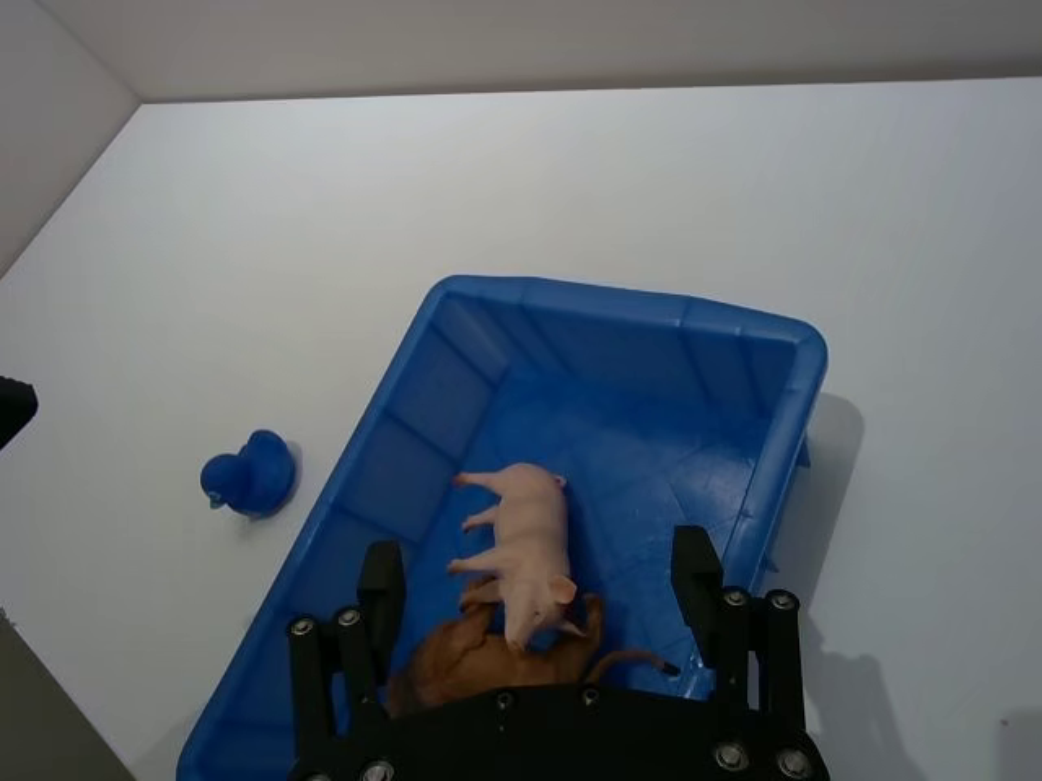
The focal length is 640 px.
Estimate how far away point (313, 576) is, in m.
0.27
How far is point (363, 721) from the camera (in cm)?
12.1
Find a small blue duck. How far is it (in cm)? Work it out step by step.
Location: (249, 475)
Endpoints: (211, 505), (291, 456)
Apparent span = sqrt((291 - 211)^2 + (505 - 456)^2) = 94 px
Actual span ≈ 5.2 cm
Depth = focal length * actual span / apparent span = 640 * 5.2 / 94 = 35.4 cm
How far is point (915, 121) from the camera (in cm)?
32.1
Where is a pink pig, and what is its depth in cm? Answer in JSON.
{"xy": [525, 545], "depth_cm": 25.2}
